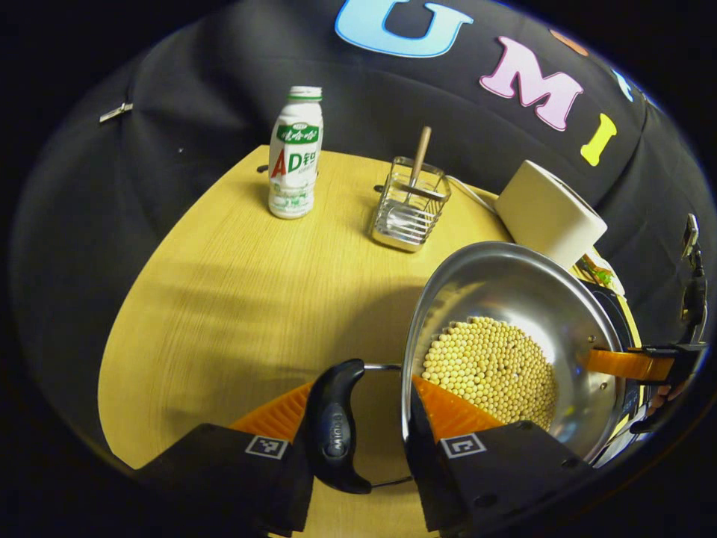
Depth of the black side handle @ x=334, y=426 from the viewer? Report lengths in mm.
81 mm
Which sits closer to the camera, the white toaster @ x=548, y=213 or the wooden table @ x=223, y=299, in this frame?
the wooden table
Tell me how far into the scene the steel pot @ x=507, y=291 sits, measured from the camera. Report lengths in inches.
8.6 in
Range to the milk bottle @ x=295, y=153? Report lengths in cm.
23.6 cm
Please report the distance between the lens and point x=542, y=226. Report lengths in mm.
335 mm
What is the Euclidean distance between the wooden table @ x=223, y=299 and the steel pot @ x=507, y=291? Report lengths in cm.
29.1 cm
